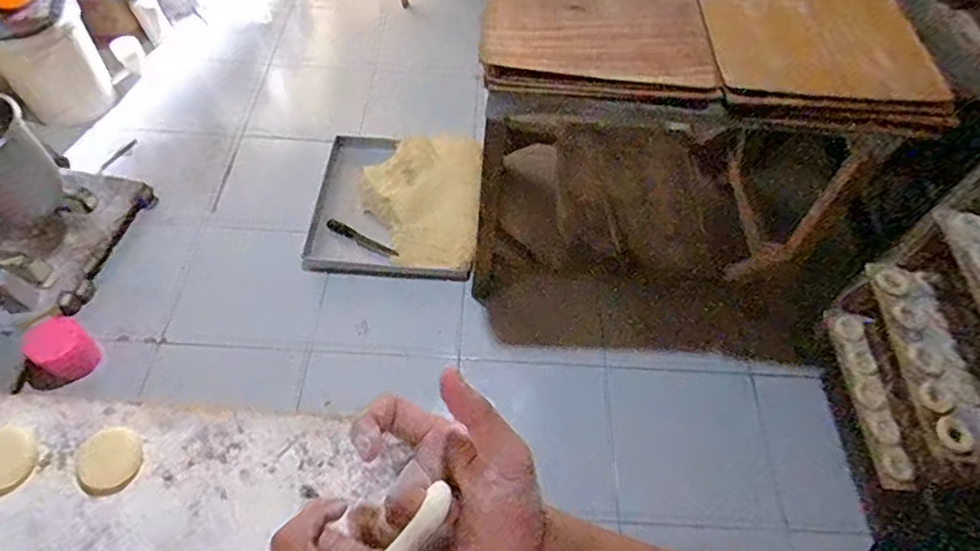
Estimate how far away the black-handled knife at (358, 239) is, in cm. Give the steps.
Opposite edges: (326, 222), (396, 255)
Real span across the line of sight ≈ 23.5 cm
Span in the image = √((396 − 326)² + (255 − 222)²) = 77 px
Focal length ≈ 590 px
Distance from the camera = focal length × real span ÷ span in the image = 590 × 23.5 ÷ 77 = 180.1 cm
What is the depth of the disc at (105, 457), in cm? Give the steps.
Opposite edges: (109, 427), (109, 494)
Real span across the line of sight ≈ 5.4 cm
Span in the image = 494 − 427 = 67 px
Distance from the camera = focal length × real span ÷ span in the image = 590 × 5.4 ÷ 67 = 47.6 cm
